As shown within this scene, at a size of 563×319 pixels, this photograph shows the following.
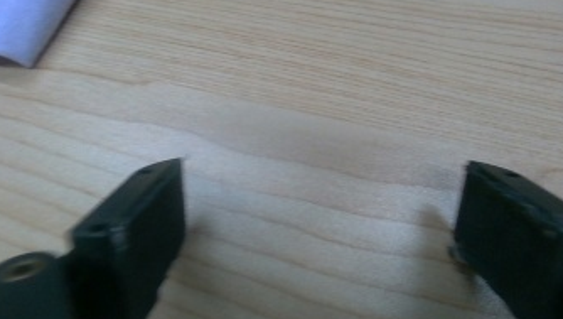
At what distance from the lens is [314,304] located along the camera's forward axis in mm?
94

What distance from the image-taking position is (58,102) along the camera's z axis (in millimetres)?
126

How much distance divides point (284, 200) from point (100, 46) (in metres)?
0.093

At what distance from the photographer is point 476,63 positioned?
13.3 centimetres

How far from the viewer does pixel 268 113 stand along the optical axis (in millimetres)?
123

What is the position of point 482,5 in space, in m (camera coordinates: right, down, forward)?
(0.081, -0.062, 0.148)

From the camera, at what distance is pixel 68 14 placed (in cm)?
14.7

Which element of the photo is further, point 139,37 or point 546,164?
point 139,37

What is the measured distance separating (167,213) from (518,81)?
0.411ft

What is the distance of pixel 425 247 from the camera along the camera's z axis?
0.101 m

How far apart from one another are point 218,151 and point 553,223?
0.286 ft

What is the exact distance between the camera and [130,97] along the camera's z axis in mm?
127

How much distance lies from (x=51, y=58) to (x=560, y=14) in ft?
0.647

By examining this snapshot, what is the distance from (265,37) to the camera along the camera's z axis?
0.140 m

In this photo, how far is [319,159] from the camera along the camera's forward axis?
4.50 inches

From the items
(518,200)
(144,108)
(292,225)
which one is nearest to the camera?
(518,200)

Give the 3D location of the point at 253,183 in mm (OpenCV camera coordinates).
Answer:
(-8, 7, 111)

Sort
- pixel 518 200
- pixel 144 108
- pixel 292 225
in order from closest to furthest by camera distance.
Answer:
pixel 518 200
pixel 292 225
pixel 144 108

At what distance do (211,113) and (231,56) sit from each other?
26 millimetres

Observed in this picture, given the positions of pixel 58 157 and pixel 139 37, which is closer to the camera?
pixel 58 157

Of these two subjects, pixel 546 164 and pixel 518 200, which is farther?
pixel 546 164

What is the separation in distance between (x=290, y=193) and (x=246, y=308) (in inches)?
1.34

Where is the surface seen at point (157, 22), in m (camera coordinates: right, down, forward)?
(-0.048, -0.053, 0.144)
